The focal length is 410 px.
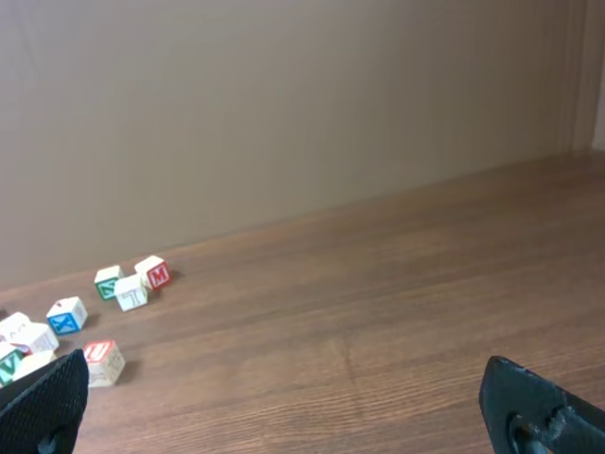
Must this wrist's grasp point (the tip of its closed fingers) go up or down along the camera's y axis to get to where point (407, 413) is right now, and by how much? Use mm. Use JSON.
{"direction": "down", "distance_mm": 100}

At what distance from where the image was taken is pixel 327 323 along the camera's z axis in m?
0.403

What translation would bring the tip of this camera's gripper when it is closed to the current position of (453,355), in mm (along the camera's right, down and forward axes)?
(127, 70, 244)

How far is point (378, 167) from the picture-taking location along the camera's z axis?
0.627 metres

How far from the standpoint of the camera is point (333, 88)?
1.864 feet

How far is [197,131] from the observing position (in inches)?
22.25

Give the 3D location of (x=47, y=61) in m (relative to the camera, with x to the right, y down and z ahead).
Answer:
(-0.324, -0.211, 0.500)

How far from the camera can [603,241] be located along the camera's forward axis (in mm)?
437

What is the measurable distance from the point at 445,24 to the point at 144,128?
0.432 metres

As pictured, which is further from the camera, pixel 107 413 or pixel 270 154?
pixel 270 154

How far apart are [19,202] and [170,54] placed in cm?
30.7

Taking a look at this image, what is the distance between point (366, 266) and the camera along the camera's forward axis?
0.481 meters

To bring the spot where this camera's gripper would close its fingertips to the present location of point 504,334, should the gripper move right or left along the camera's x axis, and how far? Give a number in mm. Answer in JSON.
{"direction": "right", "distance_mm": 173}

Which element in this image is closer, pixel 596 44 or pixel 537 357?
pixel 537 357

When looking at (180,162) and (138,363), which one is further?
(180,162)

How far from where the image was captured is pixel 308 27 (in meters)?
0.530

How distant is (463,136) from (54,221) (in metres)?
0.624

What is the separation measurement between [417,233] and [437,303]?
0.141 m

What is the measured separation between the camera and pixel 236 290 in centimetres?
48.6

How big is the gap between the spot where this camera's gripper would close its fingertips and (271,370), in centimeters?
28.2

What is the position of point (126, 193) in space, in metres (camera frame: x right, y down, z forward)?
(-0.258, -0.049, 0.587)

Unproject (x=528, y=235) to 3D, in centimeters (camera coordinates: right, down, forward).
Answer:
(25.6, 0.9, 47.3)

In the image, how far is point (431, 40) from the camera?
56.0cm

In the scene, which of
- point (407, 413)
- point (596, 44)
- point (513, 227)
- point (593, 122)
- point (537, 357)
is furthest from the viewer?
point (593, 122)

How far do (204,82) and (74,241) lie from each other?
0.312 metres

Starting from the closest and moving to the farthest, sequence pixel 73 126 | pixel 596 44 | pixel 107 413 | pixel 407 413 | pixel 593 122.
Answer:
1. pixel 407 413
2. pixel 107 413
3. pixel 73 126
4. pixel 596 44
5. pixel 593 122

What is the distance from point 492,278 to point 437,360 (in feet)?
0.419
